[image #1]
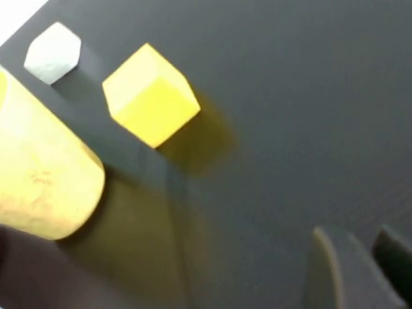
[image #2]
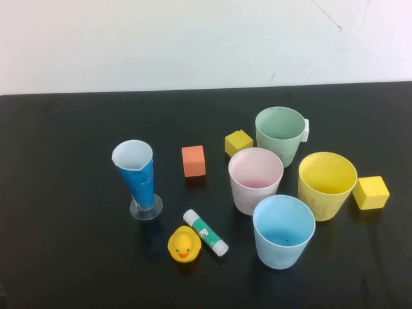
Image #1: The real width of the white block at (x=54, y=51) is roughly 4.8 cm.
